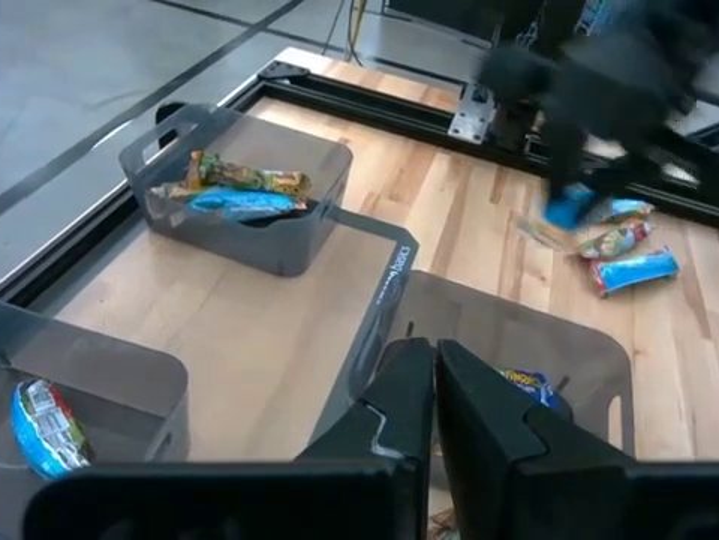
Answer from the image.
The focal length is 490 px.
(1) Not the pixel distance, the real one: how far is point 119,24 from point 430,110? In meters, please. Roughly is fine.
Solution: ~2.73 meters
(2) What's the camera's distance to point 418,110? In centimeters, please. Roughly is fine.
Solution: Around 72 centimeters.
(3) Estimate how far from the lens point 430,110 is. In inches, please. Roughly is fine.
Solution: It's roughly 29 inches from the lens.
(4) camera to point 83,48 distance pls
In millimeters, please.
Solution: The depth is 2537 millimeters.
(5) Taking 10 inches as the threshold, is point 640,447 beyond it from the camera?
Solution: yes
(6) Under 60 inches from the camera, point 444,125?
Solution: yes
